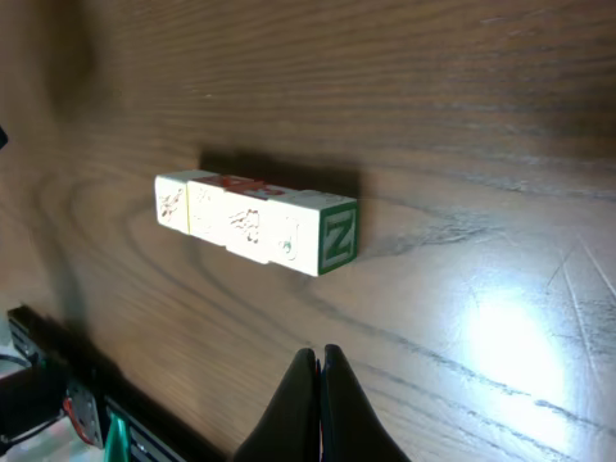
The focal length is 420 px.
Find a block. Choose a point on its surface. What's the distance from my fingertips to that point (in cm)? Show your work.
Where the fingertips would meet: at (311, 382), depth ≈ 9.5 cm
Block: at (313, 217), depth ≈ 16.8 cm
Forward = object depth - fingertip depth = 16.8 - 9.5 = 7.3 cm
Right of the fingertips ≈ 0.1 cm
Down from the fingertips ≈ -3.9 cm
Distance = sqrt(forward^2 + right^2 + down^2) = sqrt(7.3^2 + 0.1^2 + (-3.9)^2) = 8.3 cm
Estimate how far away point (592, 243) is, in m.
0.133
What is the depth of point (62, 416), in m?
0.448
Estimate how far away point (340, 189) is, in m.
0.193
